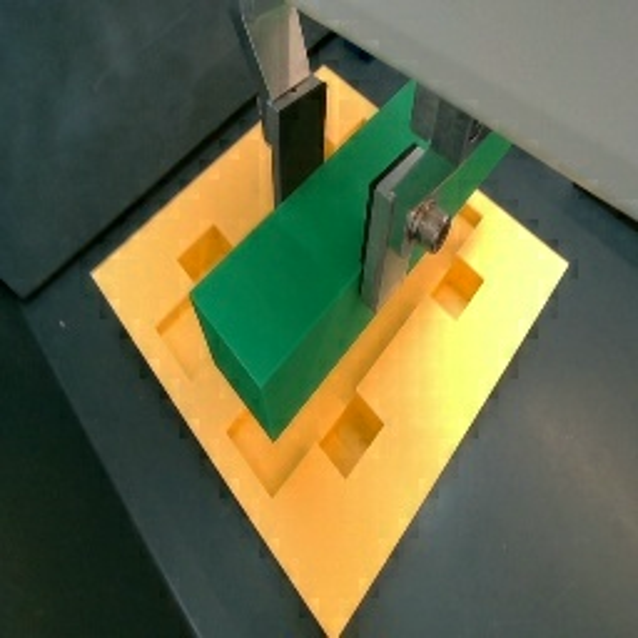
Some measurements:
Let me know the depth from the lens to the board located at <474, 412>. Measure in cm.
22.3 cm
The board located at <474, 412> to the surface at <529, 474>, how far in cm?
7.6 cm
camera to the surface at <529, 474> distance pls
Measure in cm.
26.1 cm
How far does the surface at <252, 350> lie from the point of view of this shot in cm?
11.9 cm
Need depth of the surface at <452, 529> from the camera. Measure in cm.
25.0 cm
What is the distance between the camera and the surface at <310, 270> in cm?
13.1 cm
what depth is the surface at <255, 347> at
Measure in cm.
12.0 cm
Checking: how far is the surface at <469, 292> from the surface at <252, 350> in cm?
19.9 cm
